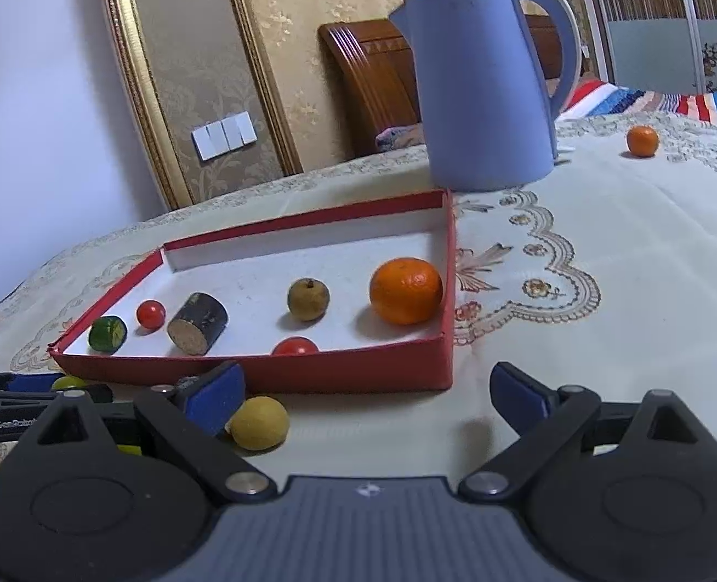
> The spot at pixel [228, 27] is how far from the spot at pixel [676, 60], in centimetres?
326.4
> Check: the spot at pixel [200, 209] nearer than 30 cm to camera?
No.
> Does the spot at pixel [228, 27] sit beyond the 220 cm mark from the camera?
No.
